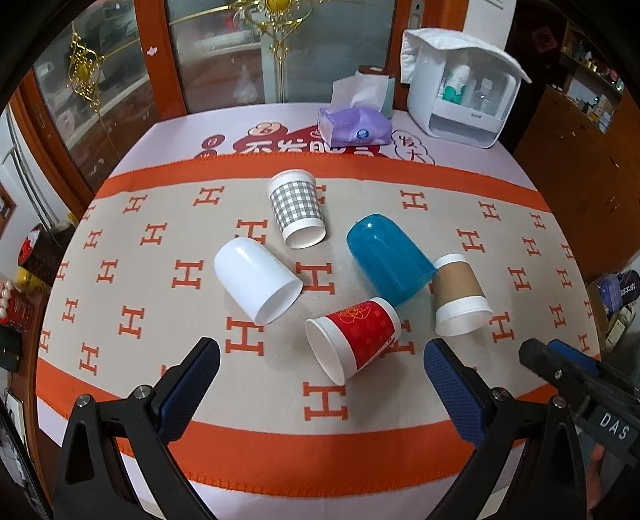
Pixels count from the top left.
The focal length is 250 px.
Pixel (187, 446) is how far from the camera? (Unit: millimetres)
Pixel (187, 446) sits about 195 mm away.
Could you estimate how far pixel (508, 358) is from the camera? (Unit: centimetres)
Estimated at 25.2 cm.
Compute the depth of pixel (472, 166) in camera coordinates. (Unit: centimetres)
46.2 cm or so.
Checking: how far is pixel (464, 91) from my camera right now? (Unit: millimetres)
I'd estimate 391 mm.
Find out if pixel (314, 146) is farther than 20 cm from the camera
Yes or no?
Yes.
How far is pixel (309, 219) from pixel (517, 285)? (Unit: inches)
About 13.8 in.
